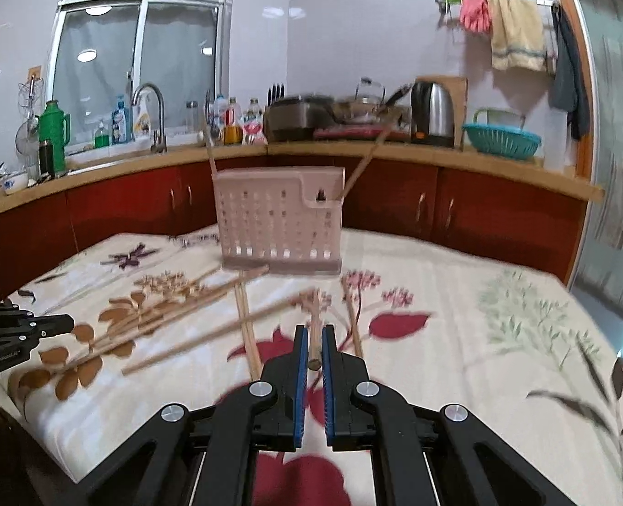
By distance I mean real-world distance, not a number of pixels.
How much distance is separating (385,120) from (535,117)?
2.093 ft

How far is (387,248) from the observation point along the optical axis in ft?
1.735

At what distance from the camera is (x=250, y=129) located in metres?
1.293

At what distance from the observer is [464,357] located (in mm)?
238

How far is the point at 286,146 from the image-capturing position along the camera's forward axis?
39.89 inches

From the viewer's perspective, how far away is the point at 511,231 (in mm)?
535

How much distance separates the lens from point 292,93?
1681 mm

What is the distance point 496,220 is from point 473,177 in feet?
0.374

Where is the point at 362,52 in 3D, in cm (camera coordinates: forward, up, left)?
(122.6, 108.6, -26.9)

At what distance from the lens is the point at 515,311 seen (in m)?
0.302

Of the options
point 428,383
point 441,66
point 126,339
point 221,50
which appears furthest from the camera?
point 221,50

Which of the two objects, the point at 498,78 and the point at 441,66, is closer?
the point at 498,78

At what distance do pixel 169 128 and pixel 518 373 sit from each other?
5.811 feet

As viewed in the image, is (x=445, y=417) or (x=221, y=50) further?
(x=221, y=50)

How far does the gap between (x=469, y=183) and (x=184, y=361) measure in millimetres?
661

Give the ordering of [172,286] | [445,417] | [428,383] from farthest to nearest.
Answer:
[172,286] > [428,383] > [445,417]

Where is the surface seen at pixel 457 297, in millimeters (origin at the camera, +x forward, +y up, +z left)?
(342, -59, -198)

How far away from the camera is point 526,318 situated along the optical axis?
0.285m

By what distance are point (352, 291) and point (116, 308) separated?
32.8cm

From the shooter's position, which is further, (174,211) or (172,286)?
(174,211)

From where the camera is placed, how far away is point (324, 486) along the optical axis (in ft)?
0.439

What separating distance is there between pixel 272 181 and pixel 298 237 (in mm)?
85

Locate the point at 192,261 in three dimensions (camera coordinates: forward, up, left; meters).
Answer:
(0.464, -0.014, 0.208)
